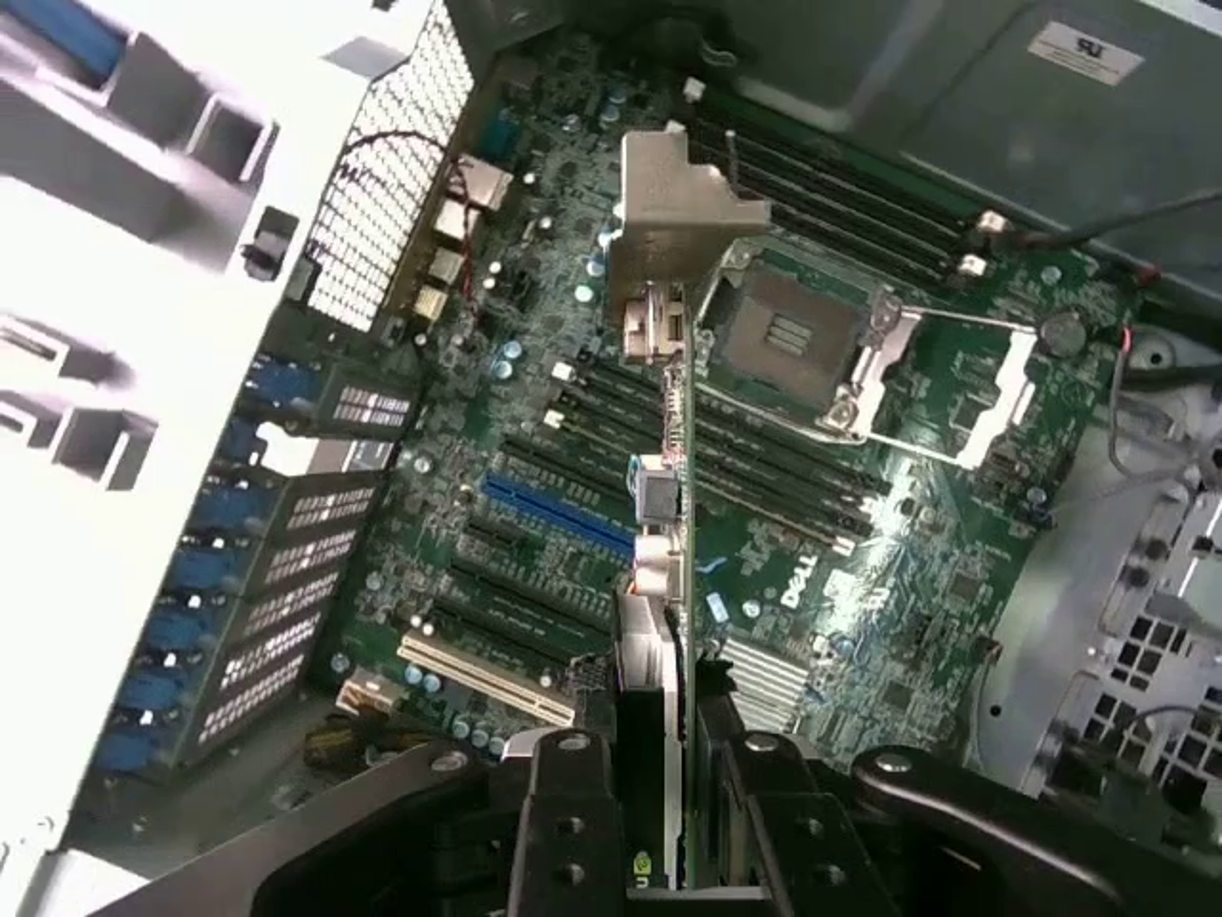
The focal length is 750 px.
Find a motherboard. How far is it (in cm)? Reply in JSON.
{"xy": [902, 377], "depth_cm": 34.3}
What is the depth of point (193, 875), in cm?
7.5
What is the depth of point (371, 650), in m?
0.35
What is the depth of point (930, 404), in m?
0.34
